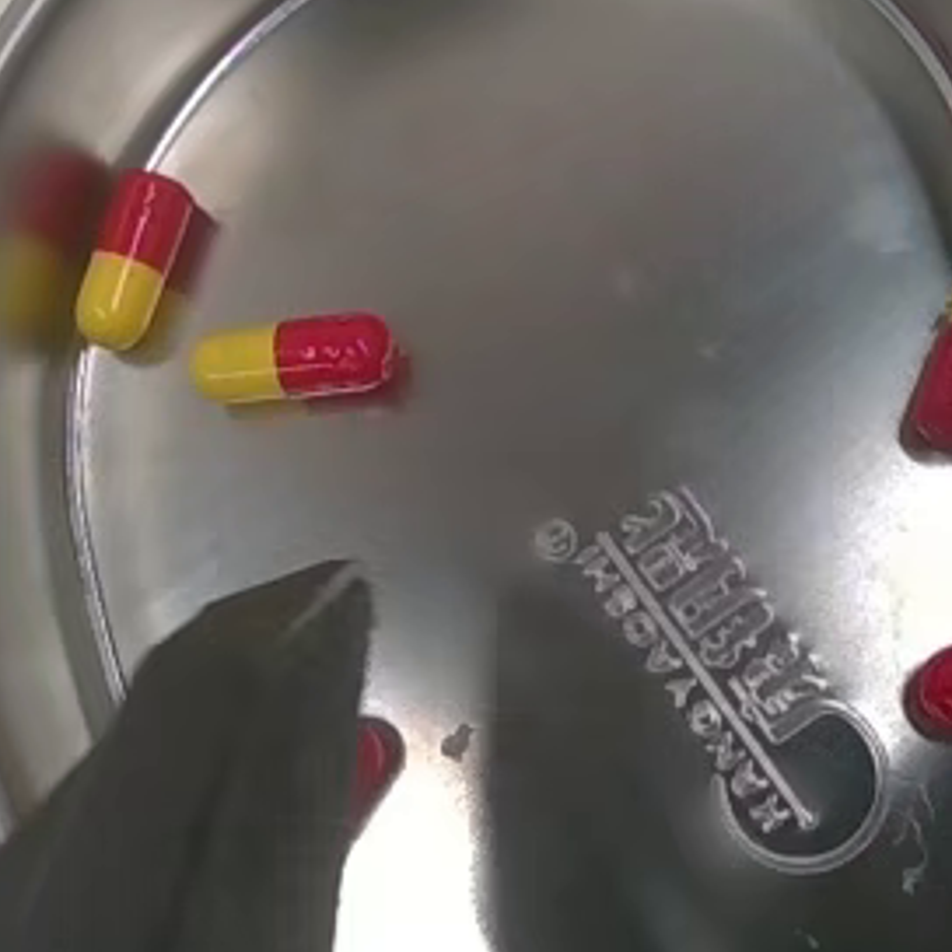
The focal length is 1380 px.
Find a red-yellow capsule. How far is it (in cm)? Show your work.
Pixel: (341, 351)
Opposite edges: (193, 367), (395, 349)
Span in the image = √((395 − 193)² + (367 − 349)²) = 203 px
Real span ≈ 2.0 cm
Depth = focal length × real span ÷ span in the image = 1380 × 2.0 ÷ 203 = 13.6 cm
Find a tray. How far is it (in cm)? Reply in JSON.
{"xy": [603, 36], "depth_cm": 14.7}
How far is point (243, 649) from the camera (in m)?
0.084
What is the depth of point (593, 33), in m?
0.147
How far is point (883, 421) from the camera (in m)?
0.135
